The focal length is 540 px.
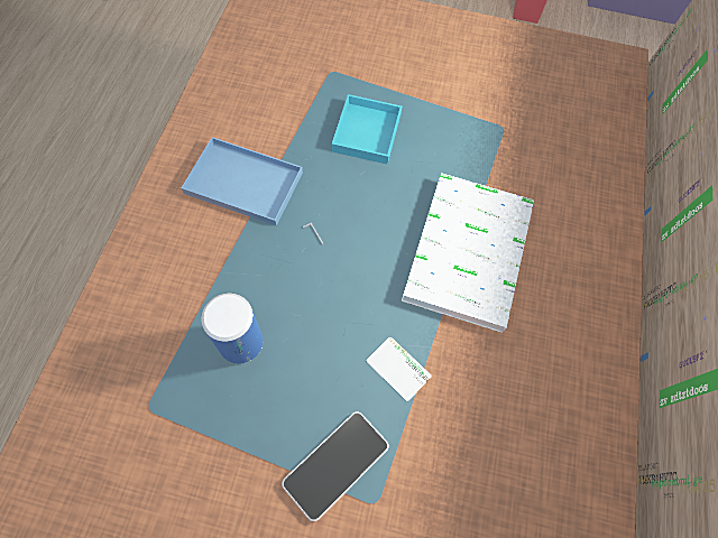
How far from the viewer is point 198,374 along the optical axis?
78.7 cm

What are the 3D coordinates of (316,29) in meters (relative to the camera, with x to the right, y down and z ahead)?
(-0.085, -0.483, 1.087)

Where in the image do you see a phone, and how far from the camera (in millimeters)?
(334, 466), 735 millimeters

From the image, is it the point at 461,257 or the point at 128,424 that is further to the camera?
the point at 461,257

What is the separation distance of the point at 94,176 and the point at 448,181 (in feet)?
5.208

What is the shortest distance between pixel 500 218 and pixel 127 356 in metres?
0.623

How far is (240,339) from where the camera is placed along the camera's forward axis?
0.700 m

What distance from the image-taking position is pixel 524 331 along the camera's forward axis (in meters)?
0.840

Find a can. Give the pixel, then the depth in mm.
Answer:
(232, 327), 692 mm

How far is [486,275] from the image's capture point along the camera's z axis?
84.7 cm

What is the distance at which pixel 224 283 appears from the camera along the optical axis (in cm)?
84.9

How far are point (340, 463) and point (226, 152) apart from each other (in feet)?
1.823

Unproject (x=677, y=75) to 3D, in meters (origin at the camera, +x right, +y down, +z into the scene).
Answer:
(0.586, -0.357, 0.993)

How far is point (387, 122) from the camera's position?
0.991 meters

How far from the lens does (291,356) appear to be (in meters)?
0.804

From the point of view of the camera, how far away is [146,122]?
2120 mm

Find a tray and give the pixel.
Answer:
(367, 129)

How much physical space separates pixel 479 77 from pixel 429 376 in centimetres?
60.4

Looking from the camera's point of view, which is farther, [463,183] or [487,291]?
[463,183]

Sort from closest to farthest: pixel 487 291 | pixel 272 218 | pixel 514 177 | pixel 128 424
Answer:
pixel 128 424
pixel 487 291
pixel 272 218
pixel 514 177
